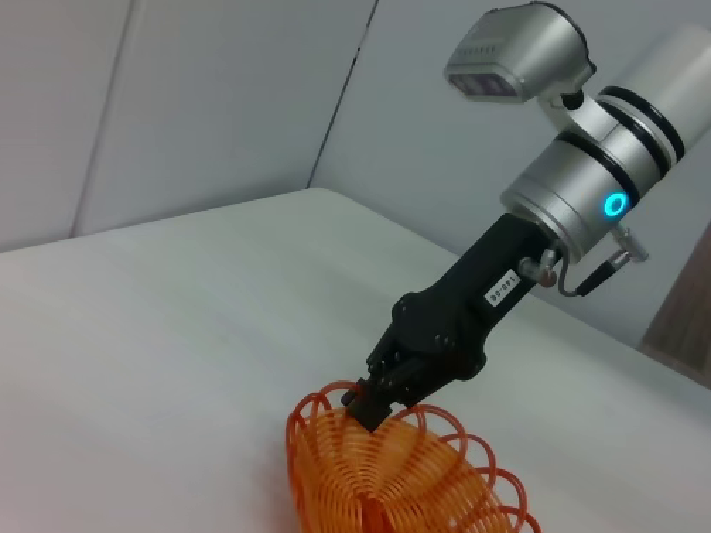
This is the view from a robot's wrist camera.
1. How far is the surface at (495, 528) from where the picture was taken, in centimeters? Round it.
43
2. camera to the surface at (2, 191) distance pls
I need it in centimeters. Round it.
57
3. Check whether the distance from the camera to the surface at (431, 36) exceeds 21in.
yes
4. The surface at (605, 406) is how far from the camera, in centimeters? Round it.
75
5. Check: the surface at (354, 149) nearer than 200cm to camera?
yes
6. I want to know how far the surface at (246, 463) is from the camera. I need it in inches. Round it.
20
